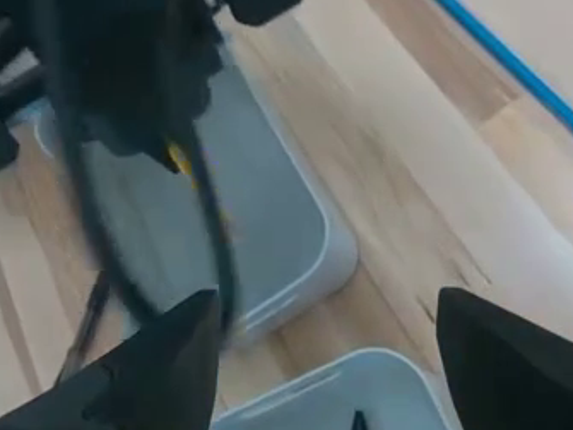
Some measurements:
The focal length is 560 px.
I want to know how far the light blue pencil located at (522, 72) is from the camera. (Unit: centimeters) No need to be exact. About 31 cm from the camera.
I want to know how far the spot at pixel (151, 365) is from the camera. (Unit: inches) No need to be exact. 3 in or so.
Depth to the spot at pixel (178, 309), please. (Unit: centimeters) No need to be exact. About 9 cm.
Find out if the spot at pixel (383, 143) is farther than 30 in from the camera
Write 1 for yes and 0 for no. 0
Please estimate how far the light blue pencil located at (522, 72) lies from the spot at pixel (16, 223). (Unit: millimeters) About 395 mm.
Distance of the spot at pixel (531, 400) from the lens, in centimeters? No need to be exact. 7 cm or so.
